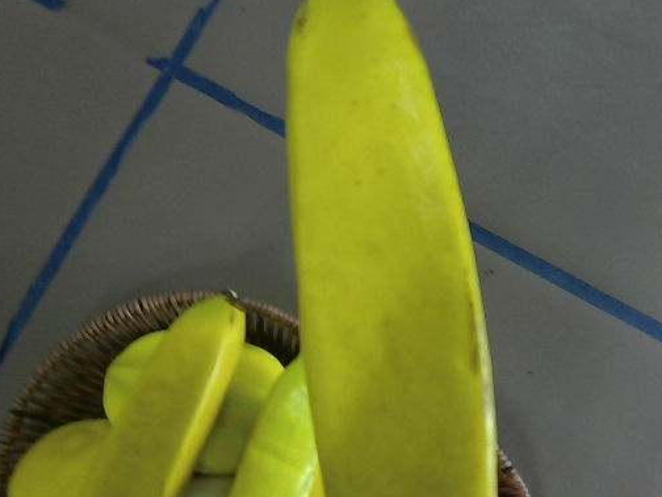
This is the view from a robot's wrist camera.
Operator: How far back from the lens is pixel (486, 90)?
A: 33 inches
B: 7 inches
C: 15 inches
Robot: C
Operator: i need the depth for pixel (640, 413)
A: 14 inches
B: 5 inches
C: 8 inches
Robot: A
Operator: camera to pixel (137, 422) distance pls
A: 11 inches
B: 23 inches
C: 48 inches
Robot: A
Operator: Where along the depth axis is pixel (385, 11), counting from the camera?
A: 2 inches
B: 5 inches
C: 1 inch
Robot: B
